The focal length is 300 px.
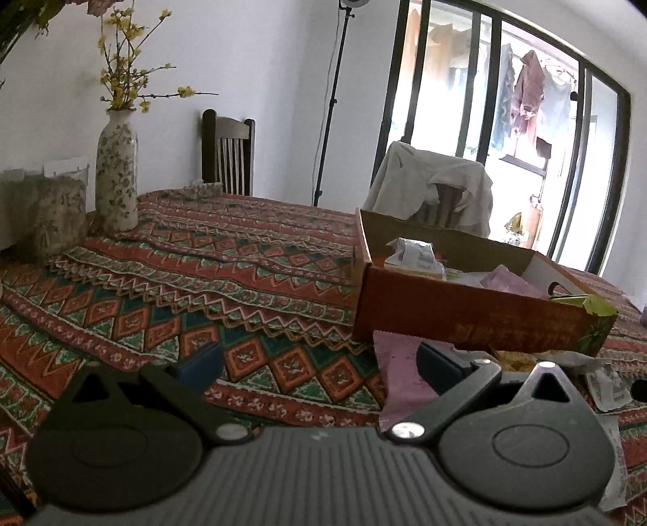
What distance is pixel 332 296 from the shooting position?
326 millimetres

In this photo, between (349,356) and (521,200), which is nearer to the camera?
(349,356)

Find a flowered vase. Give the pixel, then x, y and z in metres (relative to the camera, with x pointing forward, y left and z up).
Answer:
[116, 181], at (0.363, 0.306, 0.131)

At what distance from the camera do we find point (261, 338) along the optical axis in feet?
0.78

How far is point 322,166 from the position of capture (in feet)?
5.71

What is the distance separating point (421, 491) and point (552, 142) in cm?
364.9

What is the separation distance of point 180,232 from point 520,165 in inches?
161.51

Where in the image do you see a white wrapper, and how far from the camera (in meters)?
[412,255], 0.322 meters

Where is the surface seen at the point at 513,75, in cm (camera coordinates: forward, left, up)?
(196.3, -179.8, 181.0)

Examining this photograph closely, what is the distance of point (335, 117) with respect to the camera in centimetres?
178.4

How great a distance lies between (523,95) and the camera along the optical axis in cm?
202.6

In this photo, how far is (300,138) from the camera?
6.039ft

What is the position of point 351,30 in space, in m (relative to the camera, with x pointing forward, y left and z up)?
(1.545, -0.197, 1.585)

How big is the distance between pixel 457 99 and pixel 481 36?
2.037ft

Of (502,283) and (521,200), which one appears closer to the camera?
(502,283)

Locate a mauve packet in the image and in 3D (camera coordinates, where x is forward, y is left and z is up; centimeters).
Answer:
[399, 373], at (19.6, -5.4, -7.2)

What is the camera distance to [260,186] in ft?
4.92

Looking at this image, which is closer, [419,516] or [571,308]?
[419,516]

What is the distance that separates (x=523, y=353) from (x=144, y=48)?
823 millimetres

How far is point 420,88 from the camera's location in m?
1.72
